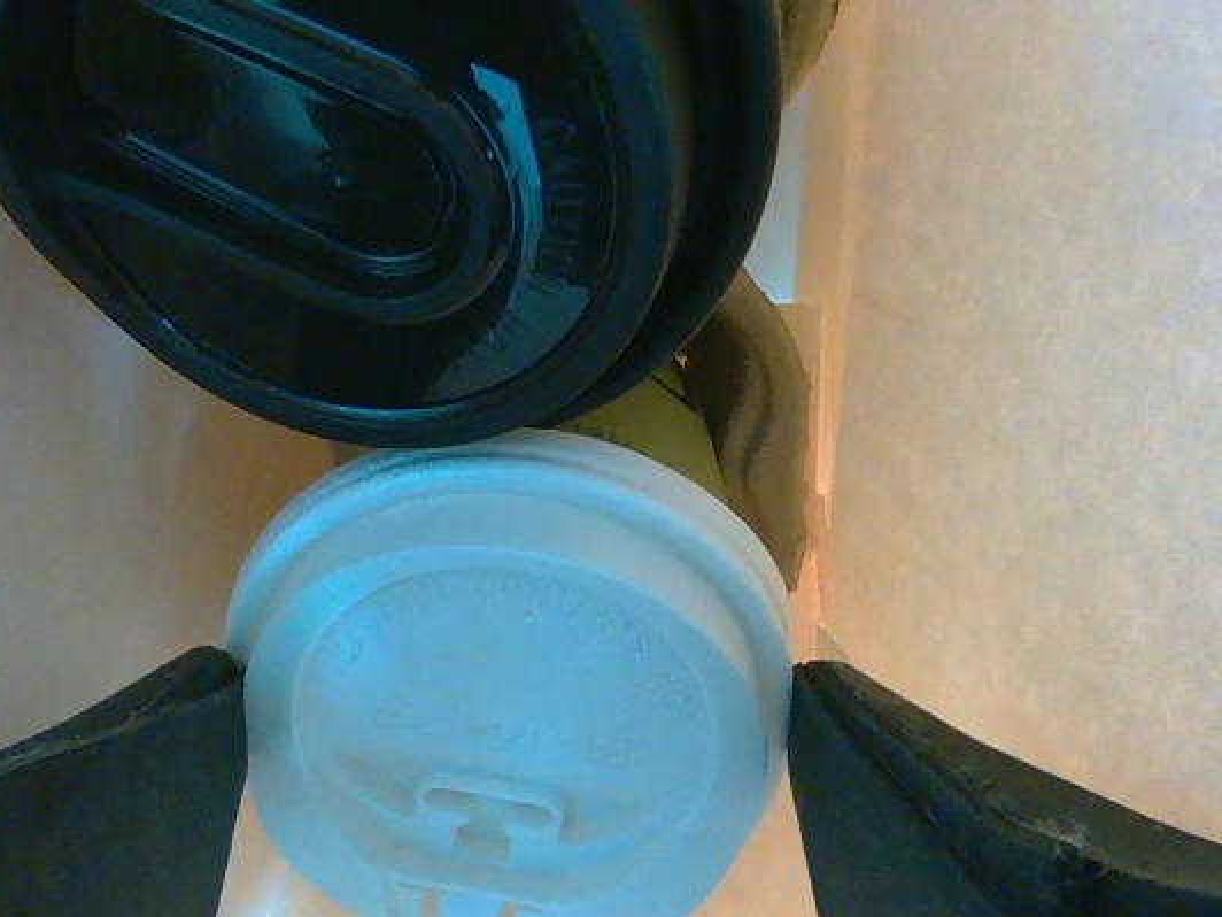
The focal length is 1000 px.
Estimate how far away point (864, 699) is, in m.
0.12
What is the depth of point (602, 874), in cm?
13.5
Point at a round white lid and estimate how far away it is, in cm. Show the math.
Location: (504, 633)
Edges: (250, 737), (789, 660)
Size in pixels = sqrt((789 - 250)^2 + (737 - 660)^2) = 544 px
True size: about 6.9 cm
Depth = focal length * true size / size in pixels = 1000 * 6.9 / 544 = 12.7 cm
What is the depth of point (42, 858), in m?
0.09
